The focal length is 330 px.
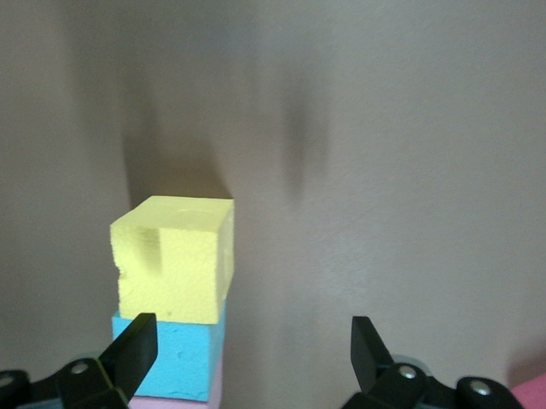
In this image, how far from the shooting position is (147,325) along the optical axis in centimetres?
14.0

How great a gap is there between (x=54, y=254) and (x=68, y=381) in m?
0.185

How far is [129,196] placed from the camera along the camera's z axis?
0.234 meters

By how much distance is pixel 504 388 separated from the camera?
0.314 ft

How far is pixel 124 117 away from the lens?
21.8cm

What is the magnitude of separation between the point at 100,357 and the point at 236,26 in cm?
18.9

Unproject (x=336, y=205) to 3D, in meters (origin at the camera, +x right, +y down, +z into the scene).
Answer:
(0.043, -0.002, 0.232)

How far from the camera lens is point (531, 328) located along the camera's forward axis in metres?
0.257

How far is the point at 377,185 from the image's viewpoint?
0.746 feet

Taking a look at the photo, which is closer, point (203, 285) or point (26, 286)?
point (203, 285)

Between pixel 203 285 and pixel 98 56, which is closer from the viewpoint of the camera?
pixel 203 285

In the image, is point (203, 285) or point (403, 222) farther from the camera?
point (403, 222)

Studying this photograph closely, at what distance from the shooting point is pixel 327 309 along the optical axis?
0.841 ft

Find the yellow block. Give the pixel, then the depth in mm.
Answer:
(176,260), 176 mm

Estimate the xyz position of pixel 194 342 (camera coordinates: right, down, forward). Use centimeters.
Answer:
(-4.7, 7.8, 19.0)

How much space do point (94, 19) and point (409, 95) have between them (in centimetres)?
20.2

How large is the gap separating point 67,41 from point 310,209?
19.0 centimetres

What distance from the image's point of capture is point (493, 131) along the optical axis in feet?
0.707
